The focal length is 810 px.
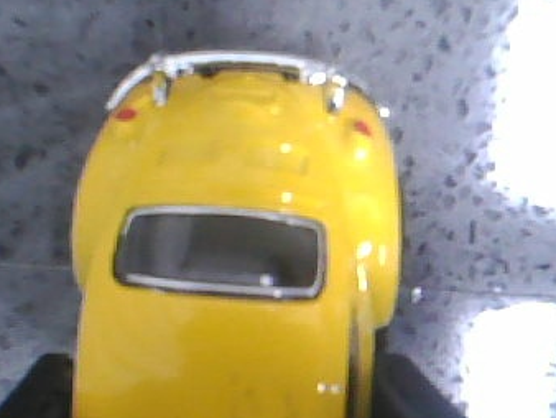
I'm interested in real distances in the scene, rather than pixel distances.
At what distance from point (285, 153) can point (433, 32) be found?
0.04m

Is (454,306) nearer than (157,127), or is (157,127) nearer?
(157,127)

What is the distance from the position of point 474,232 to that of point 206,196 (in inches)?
2.02

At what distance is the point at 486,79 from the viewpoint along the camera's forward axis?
12.6cm

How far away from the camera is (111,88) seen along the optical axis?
0.424ft

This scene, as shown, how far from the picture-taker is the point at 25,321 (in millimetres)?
140

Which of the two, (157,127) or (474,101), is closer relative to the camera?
(157,127)

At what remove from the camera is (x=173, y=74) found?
11.3cm

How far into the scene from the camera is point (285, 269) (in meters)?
0.10

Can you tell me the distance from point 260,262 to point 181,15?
4.8 cm

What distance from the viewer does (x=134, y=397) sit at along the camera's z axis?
9.4 centimetres

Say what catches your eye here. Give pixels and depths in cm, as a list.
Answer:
- beetle (221, 178): 10.1 cm

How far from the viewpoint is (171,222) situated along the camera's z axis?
0.323 feet

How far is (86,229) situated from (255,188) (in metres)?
0.02

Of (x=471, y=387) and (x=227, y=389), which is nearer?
(x=227, y=389)

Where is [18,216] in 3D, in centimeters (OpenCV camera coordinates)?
(-4.4, 0.1, 13.5)

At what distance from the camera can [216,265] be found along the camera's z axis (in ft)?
0.32

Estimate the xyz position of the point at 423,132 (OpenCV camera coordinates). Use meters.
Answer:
(0.022, -0.012, 0.128)
